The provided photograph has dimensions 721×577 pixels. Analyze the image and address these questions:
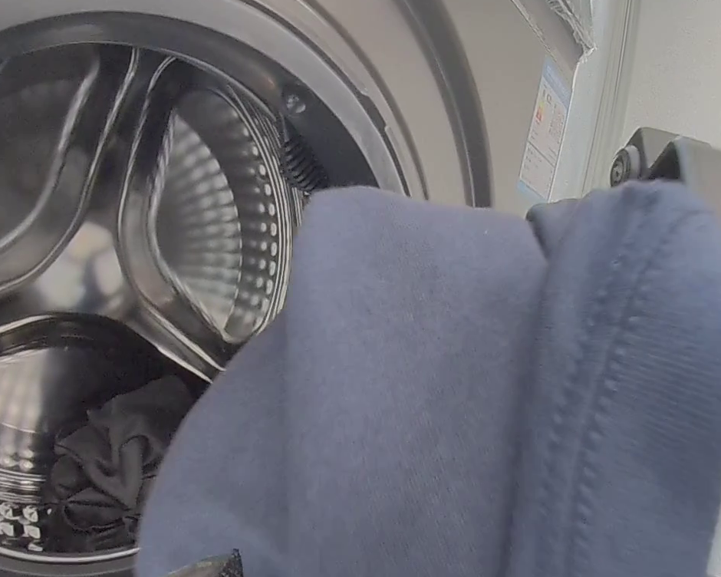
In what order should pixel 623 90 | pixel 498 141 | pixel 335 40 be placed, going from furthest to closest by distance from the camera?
pixel 623 90 → pixel 498 141 → pixel 335 40

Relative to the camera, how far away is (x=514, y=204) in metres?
0.283

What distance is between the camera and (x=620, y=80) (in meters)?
1.834

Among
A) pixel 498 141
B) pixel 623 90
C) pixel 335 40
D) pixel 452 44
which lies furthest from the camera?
pixel 623 90

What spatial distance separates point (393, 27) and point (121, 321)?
367 millimetres

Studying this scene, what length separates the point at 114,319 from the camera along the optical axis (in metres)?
0.382

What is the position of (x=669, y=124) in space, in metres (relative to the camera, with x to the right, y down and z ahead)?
(1.734, -1.038, 1.853)

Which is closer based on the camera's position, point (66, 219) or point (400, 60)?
point (400, 60)

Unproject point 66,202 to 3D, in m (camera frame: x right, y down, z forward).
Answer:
(-0.265, -0.084, 0.323)

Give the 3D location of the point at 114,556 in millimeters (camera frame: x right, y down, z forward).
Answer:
(-170, 166, 206)

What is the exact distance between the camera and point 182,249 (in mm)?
428

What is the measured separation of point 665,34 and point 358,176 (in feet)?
9.478

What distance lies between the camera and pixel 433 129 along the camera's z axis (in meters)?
0.216

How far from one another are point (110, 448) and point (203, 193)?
278 millimetres

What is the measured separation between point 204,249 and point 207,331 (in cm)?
9.6

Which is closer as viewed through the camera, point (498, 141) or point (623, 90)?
point (498, 141)

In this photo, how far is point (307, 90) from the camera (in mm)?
163

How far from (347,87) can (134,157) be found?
28.6cm

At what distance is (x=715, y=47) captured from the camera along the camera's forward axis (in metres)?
1.648

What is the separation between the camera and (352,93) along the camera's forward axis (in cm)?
17.4

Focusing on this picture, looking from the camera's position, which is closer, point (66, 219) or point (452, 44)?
point (452, 44)

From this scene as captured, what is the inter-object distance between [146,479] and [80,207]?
244 millimetres

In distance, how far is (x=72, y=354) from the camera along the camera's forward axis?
1.186ft
